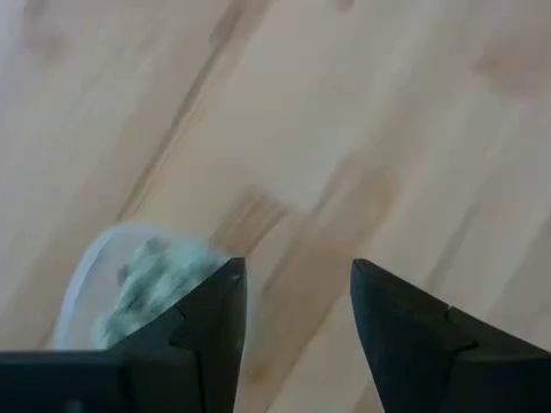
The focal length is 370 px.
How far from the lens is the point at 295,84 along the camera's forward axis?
23.5 centimetres

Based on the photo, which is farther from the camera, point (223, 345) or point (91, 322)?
point (91, 322)

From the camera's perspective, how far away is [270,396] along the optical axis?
228 mm

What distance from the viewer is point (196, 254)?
20.6cm

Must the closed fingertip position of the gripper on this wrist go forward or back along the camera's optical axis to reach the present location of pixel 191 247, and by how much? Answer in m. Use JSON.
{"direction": "forward", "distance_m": 0.109}

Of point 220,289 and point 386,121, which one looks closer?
point 220,289

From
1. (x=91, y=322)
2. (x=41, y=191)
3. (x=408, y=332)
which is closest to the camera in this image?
(x=408, y=332)

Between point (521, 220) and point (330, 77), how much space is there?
6.05 inches

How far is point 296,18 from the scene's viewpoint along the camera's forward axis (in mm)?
236

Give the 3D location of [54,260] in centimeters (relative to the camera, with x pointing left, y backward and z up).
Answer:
(13.6, -22.3, -3.3)

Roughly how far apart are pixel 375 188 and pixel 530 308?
12.6 centimetres

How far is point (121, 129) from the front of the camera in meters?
0.23

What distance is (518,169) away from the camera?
242 millimetres

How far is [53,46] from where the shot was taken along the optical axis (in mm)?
227

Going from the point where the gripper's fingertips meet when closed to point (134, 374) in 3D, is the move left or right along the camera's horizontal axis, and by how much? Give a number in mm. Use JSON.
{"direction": "left", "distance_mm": 21}

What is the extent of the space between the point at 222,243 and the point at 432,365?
0.577 ft

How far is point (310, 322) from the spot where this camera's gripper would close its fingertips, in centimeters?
13.3

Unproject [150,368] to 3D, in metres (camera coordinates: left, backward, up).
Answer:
(0.014, -0.040, -0.018)

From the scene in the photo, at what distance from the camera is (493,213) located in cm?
24.0

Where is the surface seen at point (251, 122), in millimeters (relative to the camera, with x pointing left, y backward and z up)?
(15, -233, 53)

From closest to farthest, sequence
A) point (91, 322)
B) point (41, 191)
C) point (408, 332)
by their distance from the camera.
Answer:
1. point (408, 332)
2. point (91, 322)
3. point (41, 191)

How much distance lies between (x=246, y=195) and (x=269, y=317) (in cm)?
7.7

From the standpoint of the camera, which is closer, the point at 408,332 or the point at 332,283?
the point at 408,332

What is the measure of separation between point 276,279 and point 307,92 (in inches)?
4.68

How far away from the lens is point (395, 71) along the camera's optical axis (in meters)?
0.24

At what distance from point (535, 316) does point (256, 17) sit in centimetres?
26.1

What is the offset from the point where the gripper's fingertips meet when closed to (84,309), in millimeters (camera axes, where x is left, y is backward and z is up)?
(103, -73, -31)
